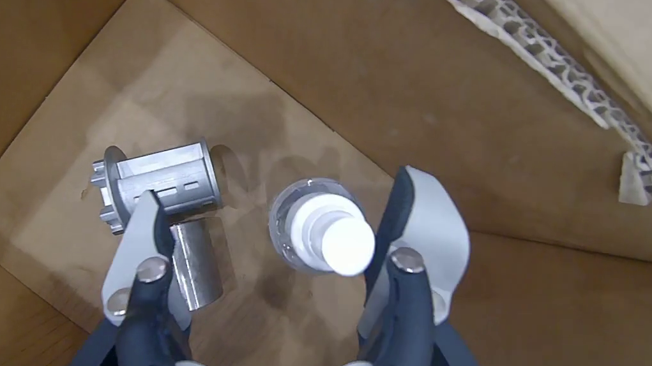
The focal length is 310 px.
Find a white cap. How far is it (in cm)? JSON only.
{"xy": [334, 235], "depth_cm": 8.6}
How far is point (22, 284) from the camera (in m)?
0.199
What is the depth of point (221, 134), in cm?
21.7
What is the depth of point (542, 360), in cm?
11.8
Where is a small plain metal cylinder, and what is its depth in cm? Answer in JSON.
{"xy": [197, 264], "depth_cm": 18.1}
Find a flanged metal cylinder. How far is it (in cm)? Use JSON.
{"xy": [162, 182], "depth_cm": 17.0}
